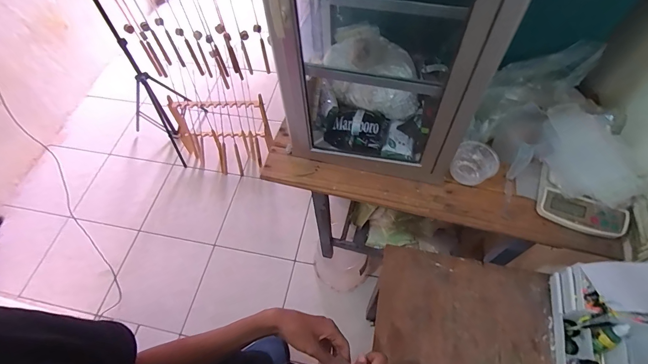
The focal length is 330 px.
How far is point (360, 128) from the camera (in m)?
0.711
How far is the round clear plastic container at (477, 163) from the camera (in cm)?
74.7
